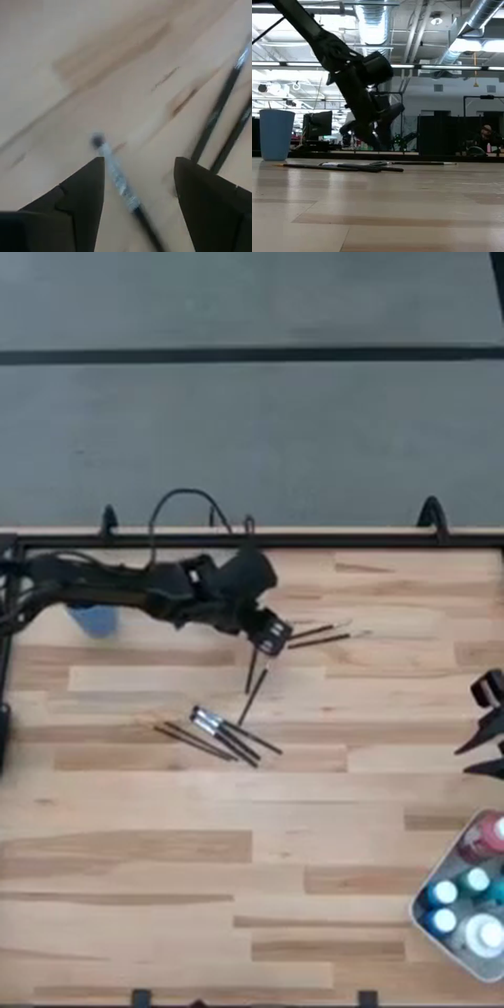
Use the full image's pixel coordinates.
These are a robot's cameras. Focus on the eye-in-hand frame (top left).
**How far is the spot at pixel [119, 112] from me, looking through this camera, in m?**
Roughly 0.14 meters

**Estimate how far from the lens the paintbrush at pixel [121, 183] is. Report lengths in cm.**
Roughly 14 centimeters

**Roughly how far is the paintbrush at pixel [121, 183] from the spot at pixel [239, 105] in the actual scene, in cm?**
Roughly 10 centimeters

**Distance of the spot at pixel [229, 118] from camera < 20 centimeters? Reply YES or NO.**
YES

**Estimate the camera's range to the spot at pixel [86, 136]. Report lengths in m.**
Roughly 0.14 meters

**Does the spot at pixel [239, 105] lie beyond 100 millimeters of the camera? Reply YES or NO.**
YES

